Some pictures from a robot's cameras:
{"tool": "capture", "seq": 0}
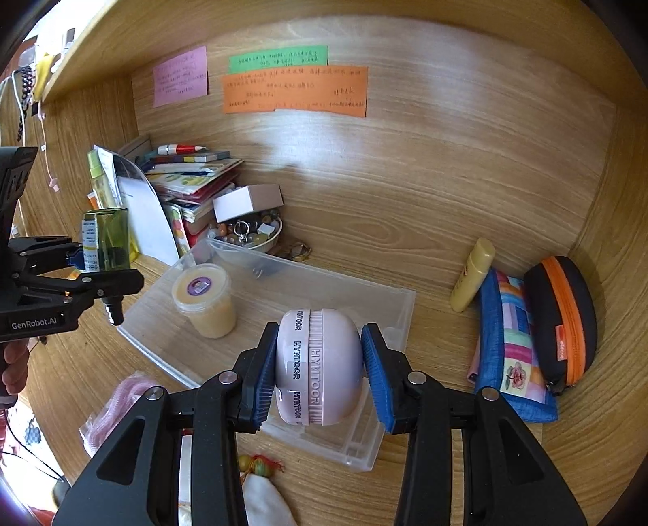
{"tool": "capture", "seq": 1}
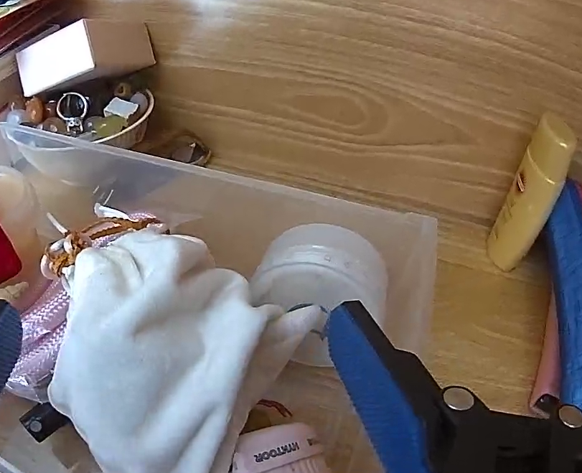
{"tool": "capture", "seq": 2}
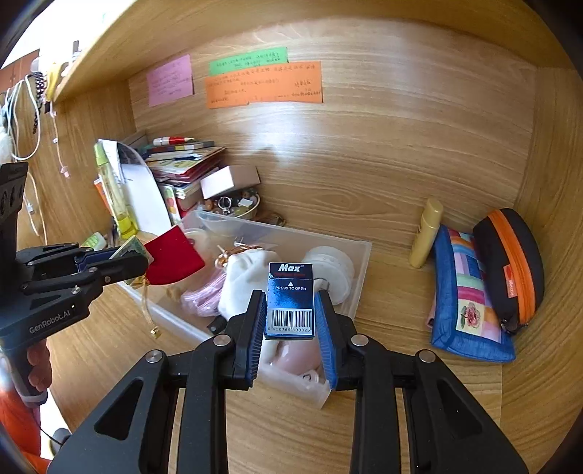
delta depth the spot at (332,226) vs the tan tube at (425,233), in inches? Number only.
4.5
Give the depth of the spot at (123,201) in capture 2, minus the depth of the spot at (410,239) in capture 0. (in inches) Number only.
1.9
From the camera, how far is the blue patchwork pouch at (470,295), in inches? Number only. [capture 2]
6.9
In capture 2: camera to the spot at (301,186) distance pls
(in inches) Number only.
14.2
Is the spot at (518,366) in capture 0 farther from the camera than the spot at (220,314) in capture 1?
Yes
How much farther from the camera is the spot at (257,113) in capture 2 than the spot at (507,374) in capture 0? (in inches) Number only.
5.6
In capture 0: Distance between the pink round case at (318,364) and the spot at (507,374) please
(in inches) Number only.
7.9
